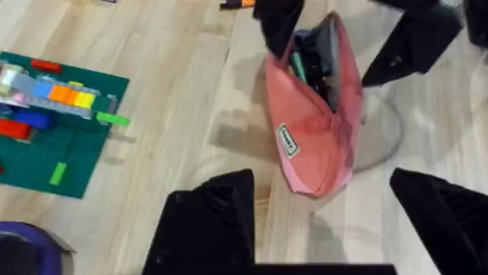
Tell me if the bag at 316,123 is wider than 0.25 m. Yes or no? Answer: no
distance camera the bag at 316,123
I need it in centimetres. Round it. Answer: 31 cm
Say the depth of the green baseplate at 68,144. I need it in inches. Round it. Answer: 14 in
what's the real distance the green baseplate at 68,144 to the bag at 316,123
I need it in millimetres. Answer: 276 mm
